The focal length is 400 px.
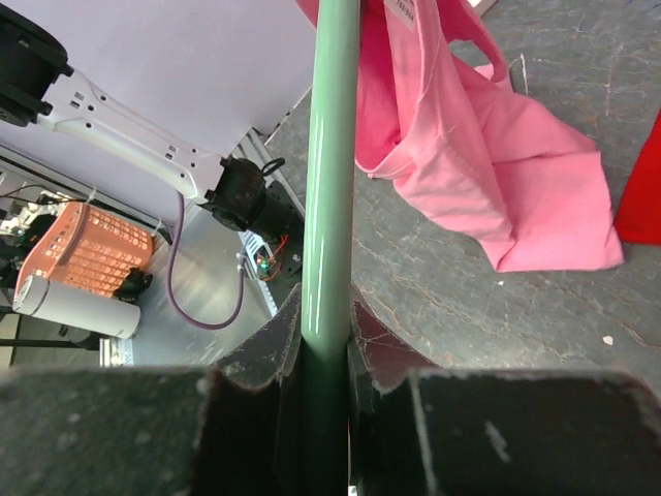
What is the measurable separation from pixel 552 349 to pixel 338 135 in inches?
12.63

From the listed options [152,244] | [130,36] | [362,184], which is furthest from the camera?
[152,244]

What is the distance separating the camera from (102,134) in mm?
430

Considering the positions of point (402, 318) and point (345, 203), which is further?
point (402, 318)

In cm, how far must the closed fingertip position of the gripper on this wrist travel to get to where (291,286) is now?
42.4

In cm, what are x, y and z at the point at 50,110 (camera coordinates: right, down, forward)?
(-28.2, -14.0, 40.1)

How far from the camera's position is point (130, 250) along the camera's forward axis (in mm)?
876

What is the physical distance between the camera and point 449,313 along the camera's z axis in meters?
0.41

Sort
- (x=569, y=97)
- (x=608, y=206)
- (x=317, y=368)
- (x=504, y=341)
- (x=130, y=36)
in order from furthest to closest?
1. (x=130, y=36)
2. (x=569, y=97)
3. (x=504, y=341)
4. (x=608, y=206)
5. (x=317, y=368)

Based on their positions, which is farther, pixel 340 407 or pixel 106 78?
pixel 106 78

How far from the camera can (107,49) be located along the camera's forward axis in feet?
2.17

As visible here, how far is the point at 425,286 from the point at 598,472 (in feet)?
1.37

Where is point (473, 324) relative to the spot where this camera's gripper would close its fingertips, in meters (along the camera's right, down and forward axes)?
(0.140, 0.056, 0.237)

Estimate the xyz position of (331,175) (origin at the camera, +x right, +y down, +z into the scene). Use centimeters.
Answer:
(0.0, -1.8, 9.7)

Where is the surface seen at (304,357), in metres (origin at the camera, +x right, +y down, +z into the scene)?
(-0.006, 0.025, 0.095)

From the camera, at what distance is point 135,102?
0.73m

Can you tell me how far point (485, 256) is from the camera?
15.97 inches

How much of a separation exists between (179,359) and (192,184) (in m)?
0.34

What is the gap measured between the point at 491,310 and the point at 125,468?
15.44 inches

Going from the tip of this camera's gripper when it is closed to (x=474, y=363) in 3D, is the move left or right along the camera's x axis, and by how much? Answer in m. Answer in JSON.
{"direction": "right", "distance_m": 0.135}

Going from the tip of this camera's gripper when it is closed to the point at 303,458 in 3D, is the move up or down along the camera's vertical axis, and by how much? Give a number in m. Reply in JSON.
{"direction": "down", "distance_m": 0.031}

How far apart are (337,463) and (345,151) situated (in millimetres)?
73

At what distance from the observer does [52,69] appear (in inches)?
15.72

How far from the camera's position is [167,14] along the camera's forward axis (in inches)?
26.30

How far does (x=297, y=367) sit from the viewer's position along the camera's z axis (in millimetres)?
84

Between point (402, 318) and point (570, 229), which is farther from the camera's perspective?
point (402, 318)

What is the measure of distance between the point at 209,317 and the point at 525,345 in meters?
0.49
